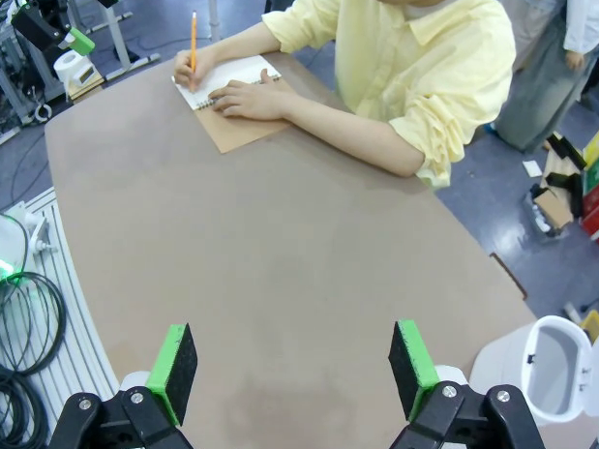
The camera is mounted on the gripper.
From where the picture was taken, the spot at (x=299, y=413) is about 41 cm away.
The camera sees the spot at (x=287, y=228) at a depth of 55 cm.
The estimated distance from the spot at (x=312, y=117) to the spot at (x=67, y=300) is 60 cm.
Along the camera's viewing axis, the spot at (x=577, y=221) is 173 cm out.
